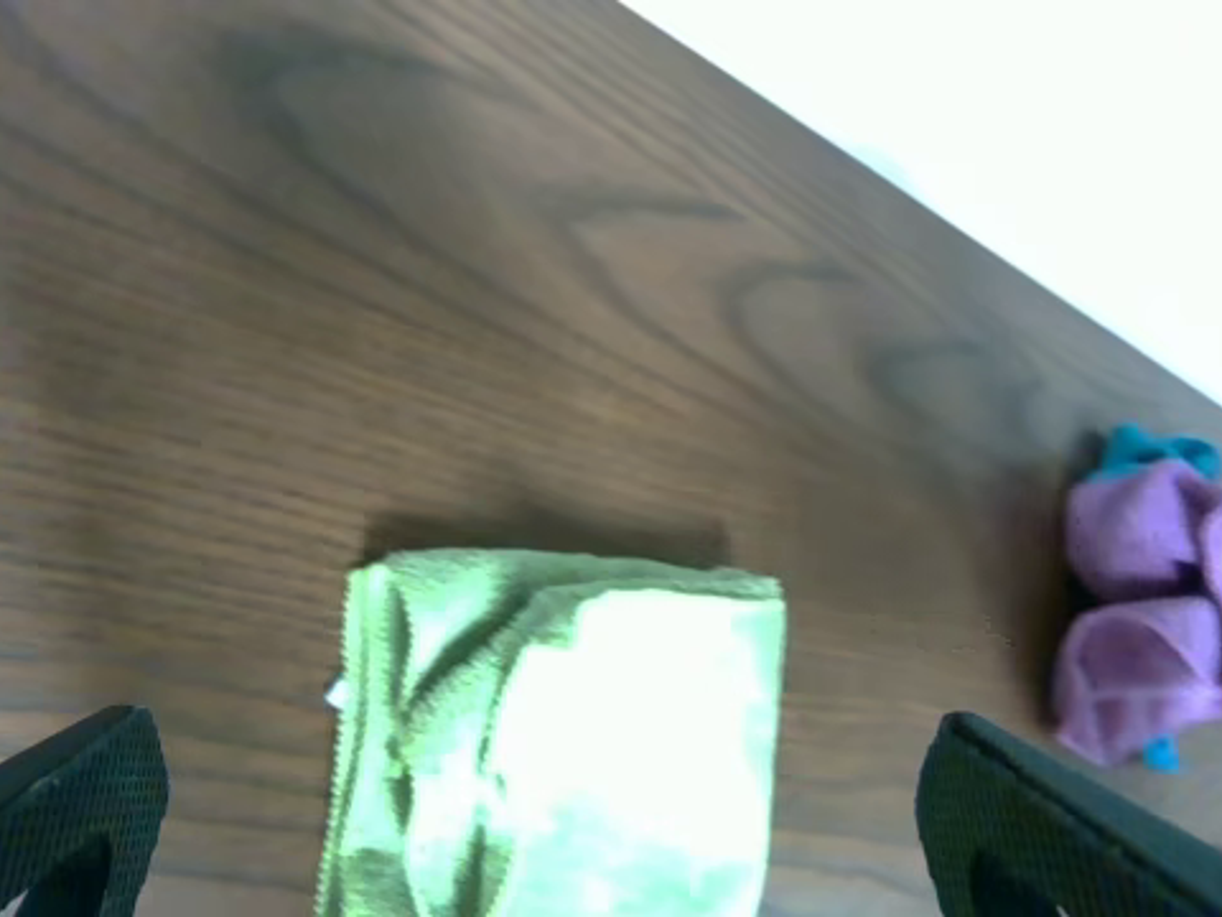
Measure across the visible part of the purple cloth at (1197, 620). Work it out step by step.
Actual size ≈ 14.6 cm
Endpoints: (1197, 475), (1197, 722)
Size in pixels = 722 - 475 = 247 px
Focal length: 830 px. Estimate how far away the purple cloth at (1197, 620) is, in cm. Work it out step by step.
Distance = focal length * actual size / size in pixels = 830 * 14.6 / 247 = 49.1 cm
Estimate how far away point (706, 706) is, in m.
0.269
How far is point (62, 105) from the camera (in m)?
0.209
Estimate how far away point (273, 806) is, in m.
0.222
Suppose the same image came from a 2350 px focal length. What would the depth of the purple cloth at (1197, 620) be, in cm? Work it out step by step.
Distance = focal length * actual size / size in pixels = 2350 * 14.6 / 247 = 138.9 cm
